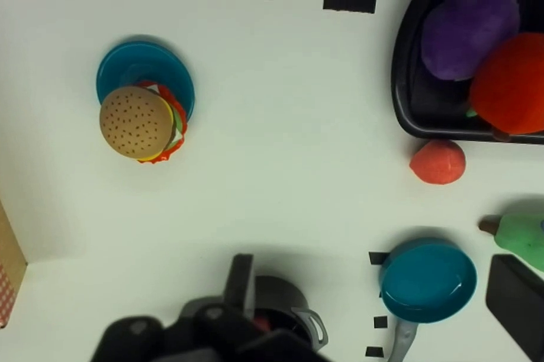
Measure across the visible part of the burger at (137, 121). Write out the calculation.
Real size ≈ 8.2 cm
Edges: (99, 121), (186, 121)
Size in pixels = 186 − 99 = 87 px
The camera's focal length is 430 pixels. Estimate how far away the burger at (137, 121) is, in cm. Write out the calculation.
Depth = focal length × real size ÷ size in pixels = 430 × 8.2 ÷ 87 = 40.5 cm
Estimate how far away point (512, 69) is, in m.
0.342
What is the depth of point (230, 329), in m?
0.108
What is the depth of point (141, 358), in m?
0.097
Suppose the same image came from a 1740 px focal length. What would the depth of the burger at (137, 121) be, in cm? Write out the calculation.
Depth = focal length × real size ÷ size in pixels = 1740 × 8.2 ÷ 87 = 164.0 cm
